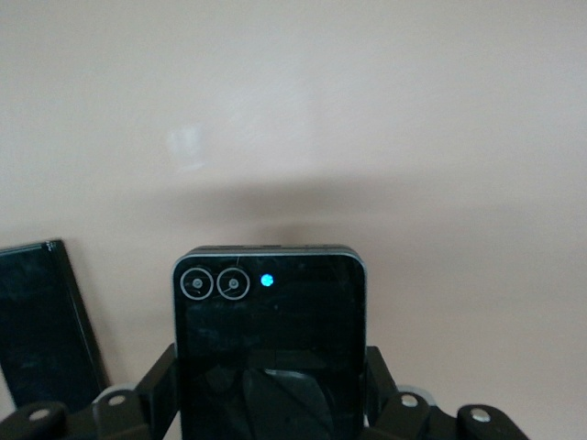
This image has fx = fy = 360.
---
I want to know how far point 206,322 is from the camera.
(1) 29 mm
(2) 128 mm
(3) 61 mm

2

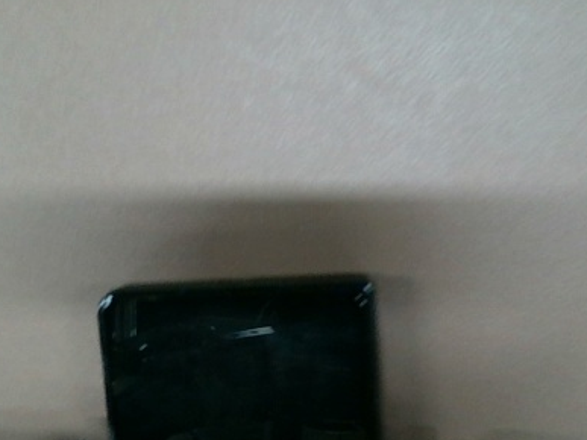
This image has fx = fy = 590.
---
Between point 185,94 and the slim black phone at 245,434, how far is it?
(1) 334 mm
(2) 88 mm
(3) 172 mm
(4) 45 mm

2

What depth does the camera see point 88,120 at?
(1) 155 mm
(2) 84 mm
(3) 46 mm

1

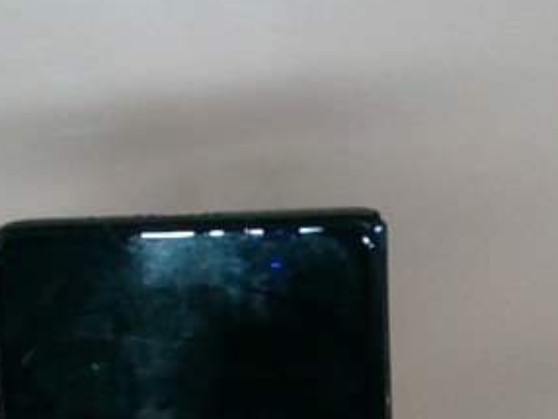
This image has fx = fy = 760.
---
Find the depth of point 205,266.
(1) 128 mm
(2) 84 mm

1

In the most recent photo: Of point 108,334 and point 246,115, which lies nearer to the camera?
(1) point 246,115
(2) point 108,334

2

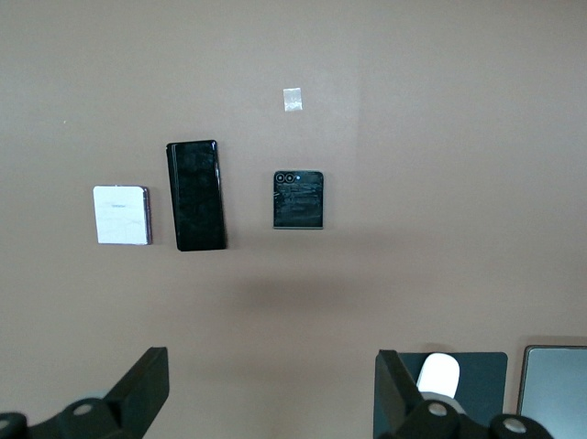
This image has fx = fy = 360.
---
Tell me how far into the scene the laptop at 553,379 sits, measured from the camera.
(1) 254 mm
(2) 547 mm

2

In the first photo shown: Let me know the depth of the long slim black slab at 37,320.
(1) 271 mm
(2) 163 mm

1

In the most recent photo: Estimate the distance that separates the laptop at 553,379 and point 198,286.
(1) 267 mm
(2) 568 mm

2

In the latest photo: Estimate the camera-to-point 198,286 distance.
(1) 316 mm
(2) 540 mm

2

